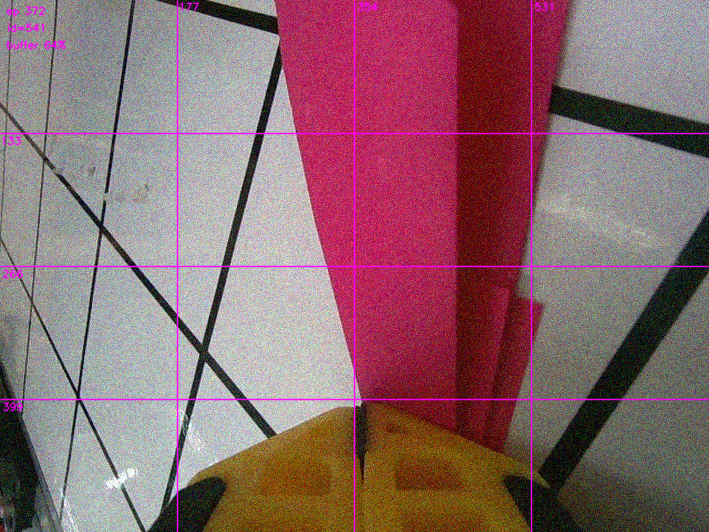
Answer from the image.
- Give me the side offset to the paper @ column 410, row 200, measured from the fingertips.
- For the paper @ column 410, row 200: 0.3 in to the right.
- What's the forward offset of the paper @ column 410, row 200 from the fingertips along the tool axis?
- Roughly 0.5 in.
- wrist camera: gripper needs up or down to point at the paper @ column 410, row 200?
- In the picture, up.
